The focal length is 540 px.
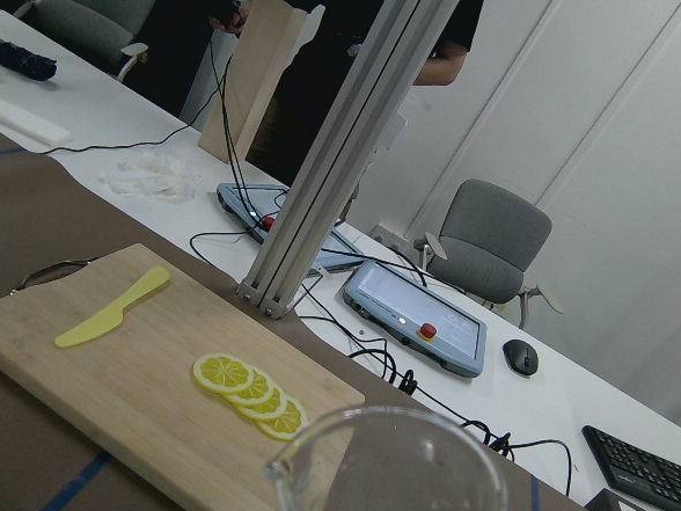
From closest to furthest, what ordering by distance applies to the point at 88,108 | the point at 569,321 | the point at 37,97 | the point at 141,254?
the point at 141,254, the point at 37,97, the point at 88,108, the point at 569,321

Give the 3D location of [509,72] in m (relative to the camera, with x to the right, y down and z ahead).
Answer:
(0.706, -0.768, 2.258)

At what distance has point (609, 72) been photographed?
2.16 m

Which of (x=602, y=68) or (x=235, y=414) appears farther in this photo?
(x=602, y=68)

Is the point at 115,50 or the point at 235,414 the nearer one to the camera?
the point at 235,414

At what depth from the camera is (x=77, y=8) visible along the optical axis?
7.772ft

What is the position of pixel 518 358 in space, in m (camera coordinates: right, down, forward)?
(0.374, 0.217, 1.131)

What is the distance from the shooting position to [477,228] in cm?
211.9

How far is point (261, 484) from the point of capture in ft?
1.45

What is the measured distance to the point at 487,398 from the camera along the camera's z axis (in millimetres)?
971

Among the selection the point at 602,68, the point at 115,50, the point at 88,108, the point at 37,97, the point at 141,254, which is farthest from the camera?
the point at 115,50

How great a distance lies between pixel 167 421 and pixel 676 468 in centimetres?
105.2

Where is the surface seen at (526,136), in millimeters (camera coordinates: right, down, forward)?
(802, -515, 2326)

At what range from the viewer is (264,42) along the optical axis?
1.21m

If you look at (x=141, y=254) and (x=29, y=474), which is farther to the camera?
(x=141, y=254)

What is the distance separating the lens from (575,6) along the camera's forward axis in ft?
6.97

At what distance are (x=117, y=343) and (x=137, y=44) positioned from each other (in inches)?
85.86

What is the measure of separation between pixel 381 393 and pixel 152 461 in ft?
1.02

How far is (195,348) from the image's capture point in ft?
1.77

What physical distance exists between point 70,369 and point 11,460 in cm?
8.5

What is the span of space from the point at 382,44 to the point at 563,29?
1962 mm

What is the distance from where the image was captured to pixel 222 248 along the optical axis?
0.97 metres

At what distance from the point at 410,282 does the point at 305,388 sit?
0.63 m
